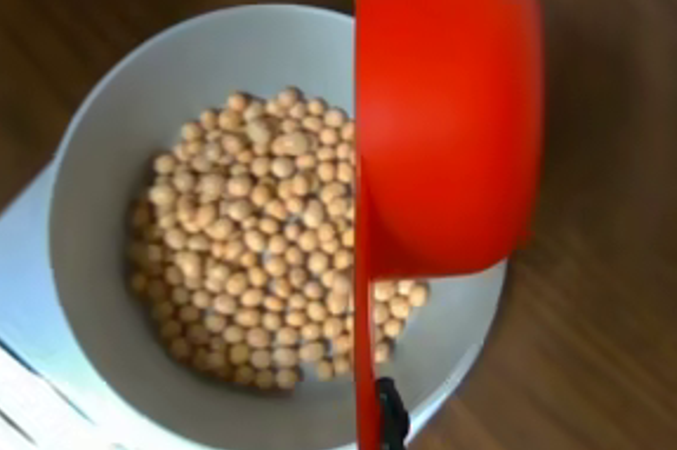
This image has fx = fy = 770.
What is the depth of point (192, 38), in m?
0.204
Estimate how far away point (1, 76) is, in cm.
27.7
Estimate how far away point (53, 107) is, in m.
0.278
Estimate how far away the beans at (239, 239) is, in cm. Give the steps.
True size ≈ 8.9 cm
Edges: (237, 382), (242, 92)
Size in the image = sqrt((242 - 237)^2 + (382 - 92)^2) = 290 px
Distance = focal length * true size / size in the image = 770 * 8.9 / 290 = 23.6 cm
